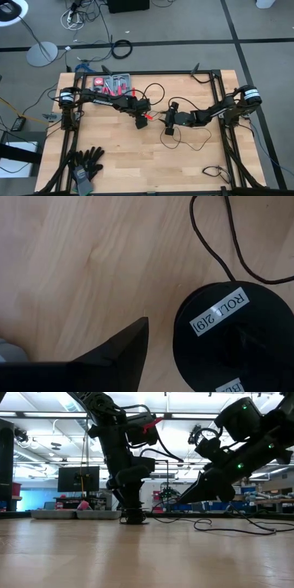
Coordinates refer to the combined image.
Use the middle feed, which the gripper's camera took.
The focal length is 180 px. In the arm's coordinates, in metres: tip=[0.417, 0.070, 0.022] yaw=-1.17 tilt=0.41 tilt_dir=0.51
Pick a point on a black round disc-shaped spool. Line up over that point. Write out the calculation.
Black round disc-shaped spool: pixel (234, 331)
Spot straight below the gripper: (187, 326)
Offset right in the image ≈ 0.024 m
Offset up in the image ≈ 0.000 m
Image right, in the arm's axes = (cos(yaw), sin(yaw)) = (cos(-1.17), sin(-1.17)) = (0.390, -0.921)
Image up, in the arm's axes = (-sin(yaw), cos(yaw)) = (0.921, 0.390)
Move = offset right × image right + offset up × image up = 0.024 × (0.390, -0.921) + 0.000 × (0.921, 0.390) = (0.009, -0.022) m
Target = tip + move = (0.417, 0.070) + (0.009, -0.022) = (0.426, 0.048) m
Length of the move = √(0.009² + (-0.022)²) = 0.024 m
Lined up already (within 0.02 m)? 0.024 ≥ 0.02, so no
